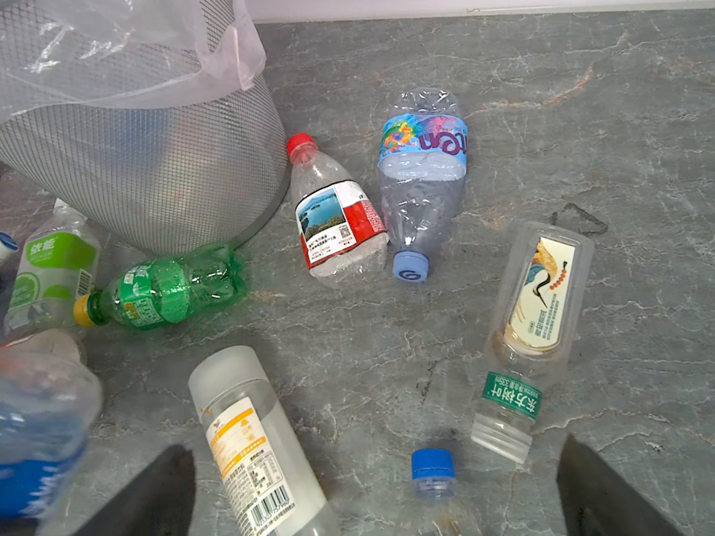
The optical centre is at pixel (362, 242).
In cm, how far is the colourful label from the fingertips along x, y and z, given camera axes x right, y down, z forward? Positive values mean it lies in that axis's positive direction from the fingertips. -> (4.8, -10.3, 30.7)
